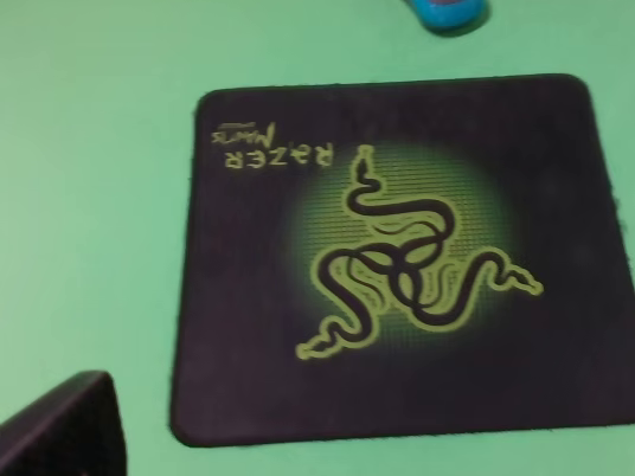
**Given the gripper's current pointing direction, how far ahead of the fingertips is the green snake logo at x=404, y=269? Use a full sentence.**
Projected onto the approach axis, the distance from the fingertips to the green snake logo at x=404, y=269 comes to 0.284 m.

